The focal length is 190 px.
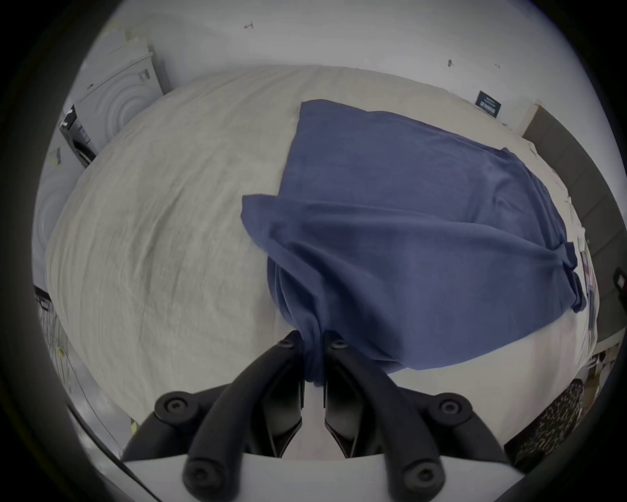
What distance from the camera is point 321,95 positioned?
11.08 inches

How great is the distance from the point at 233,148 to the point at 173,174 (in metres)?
0.089

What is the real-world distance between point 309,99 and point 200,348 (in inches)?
15.70

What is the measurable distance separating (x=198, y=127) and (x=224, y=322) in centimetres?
32.8

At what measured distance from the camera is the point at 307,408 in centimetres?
9.9

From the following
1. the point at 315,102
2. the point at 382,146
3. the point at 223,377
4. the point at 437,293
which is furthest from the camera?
the point at 315,102

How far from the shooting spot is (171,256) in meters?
0.139

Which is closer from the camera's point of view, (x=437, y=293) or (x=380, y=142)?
(x=437, y=293)

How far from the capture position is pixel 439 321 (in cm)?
12.5

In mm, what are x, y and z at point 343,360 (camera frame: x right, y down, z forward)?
(13, 48, 72)

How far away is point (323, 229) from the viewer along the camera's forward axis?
0.150m

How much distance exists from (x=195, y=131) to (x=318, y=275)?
0.321 m

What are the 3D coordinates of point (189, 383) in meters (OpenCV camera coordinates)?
(-0.096, 0.101, 0.096)

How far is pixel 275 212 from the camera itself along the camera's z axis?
153 millimetres

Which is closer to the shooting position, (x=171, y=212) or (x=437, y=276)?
(x=437, y=276)

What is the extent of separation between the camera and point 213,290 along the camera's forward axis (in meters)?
0.129

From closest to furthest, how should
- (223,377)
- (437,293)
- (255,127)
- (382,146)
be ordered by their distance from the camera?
(223,377) < (437,293) < (382,146) < (255,127)

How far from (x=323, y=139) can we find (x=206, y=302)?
21.5cm

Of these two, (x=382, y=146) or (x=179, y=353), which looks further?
(x=382, y=146)

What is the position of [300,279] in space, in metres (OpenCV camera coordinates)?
(-0.010, 0.020, 0.130)

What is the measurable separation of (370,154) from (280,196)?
0.119 m

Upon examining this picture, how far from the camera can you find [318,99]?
0.830 feet

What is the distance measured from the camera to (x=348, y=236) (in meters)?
0.149
